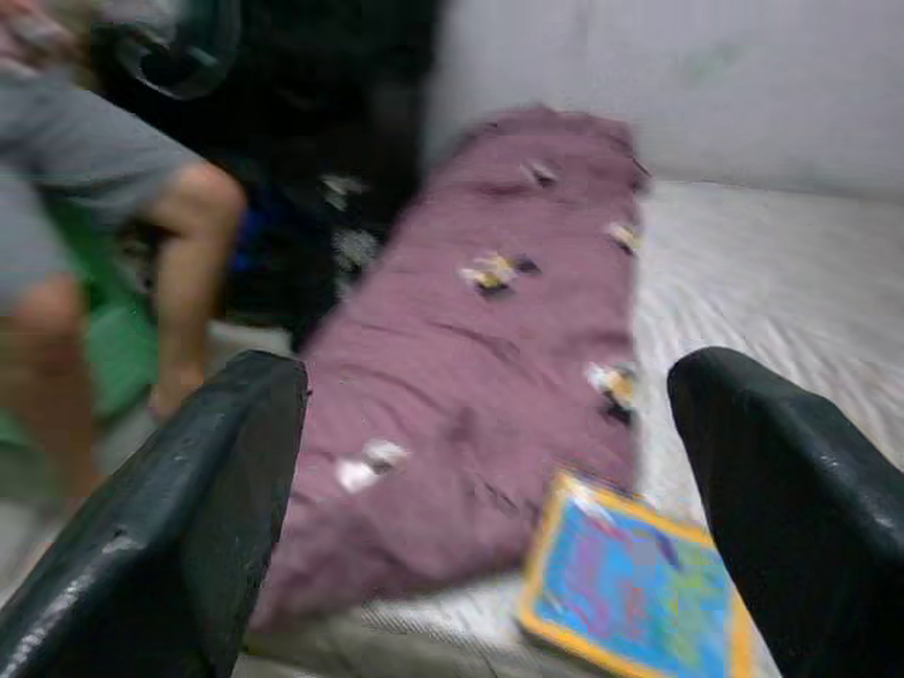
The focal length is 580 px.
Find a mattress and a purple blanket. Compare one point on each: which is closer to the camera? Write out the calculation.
Mattress: pixel (788, 278), depth ≈ 102.5 cm
Purple blanket: pixel (462, 437), depth ≈ 58.2 cm
Depths: 58.2 < 102.5
Closer: purple blanket
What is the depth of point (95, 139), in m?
0.94
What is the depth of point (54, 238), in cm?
86.5
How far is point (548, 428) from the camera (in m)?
0.65
